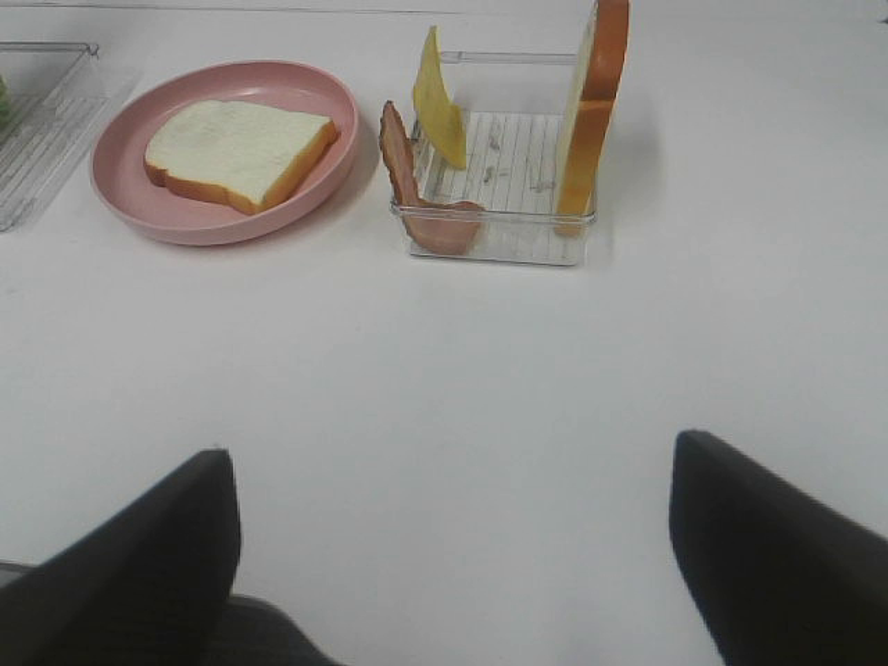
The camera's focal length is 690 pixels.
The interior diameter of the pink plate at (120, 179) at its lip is 197 millimeters.
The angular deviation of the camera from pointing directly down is 37 degrees.
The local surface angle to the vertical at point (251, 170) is 87 degrees.
